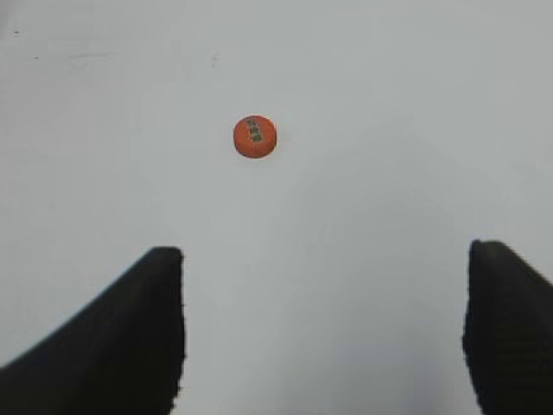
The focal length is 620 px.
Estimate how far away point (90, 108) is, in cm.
44.5
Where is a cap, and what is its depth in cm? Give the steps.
Pixel: (255, 136)
Endpoints: (234, 136), (277, 136)
Span in pixels = 277 - 234 = 43 px
True span: about 2.9 cm
Depth = focal length * true span / span in pixels = 620 * 2.9 / 43 = 41.8 cm
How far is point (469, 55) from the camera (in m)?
0.495
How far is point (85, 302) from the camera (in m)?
0.358
